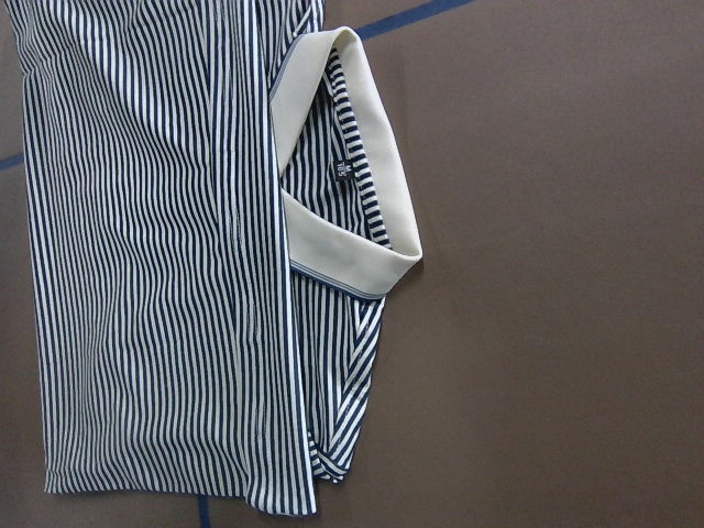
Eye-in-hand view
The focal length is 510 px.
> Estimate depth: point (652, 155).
28.8 centimetres
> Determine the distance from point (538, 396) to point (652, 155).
15.4 centimetres
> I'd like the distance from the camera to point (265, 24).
37.3 centimetres
